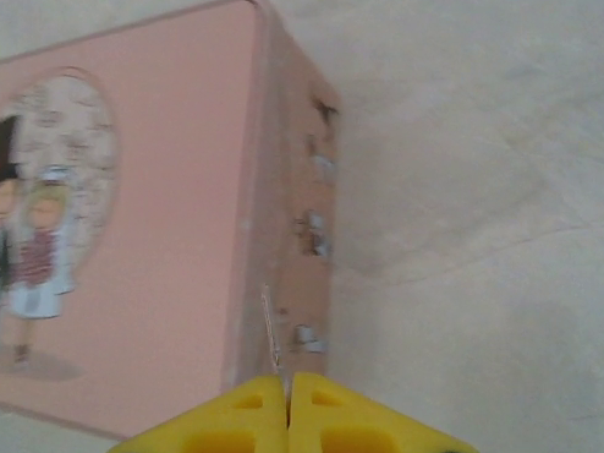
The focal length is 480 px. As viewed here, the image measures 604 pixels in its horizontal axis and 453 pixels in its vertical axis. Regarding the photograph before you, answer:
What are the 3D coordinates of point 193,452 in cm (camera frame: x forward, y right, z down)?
(7.0, -1.6, 3.3)

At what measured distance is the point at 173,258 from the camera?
17.9 cm

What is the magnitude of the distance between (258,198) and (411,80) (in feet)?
0.388

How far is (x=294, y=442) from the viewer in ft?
0.219

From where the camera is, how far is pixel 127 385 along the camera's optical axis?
0.177 metres

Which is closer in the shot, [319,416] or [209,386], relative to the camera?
[319,416]

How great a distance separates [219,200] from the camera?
0.175 m

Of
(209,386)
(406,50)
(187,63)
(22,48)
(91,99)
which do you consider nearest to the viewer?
(209,386)

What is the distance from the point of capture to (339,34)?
268mm

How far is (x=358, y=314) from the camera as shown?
0.234 m

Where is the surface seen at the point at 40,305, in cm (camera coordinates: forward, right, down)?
(20.5, -11.4, 3.5)

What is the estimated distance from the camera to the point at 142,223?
188mm

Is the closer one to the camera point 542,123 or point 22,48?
point 542,123

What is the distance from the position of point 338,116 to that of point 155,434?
21.0 centimetres

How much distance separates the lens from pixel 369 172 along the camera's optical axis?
0.245 metres

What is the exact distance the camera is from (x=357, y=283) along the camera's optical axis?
0.779ft

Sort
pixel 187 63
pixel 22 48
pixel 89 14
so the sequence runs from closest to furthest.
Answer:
pixel 187 63, pixel 89 14, pixel 22 48

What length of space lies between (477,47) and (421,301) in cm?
12.5

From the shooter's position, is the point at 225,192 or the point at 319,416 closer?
the point at 319,416

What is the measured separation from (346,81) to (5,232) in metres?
0.190

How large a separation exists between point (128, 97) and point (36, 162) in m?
0.061

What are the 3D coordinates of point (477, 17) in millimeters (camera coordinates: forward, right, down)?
(237, 86, -102)

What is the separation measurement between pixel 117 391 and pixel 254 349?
56 millimetres
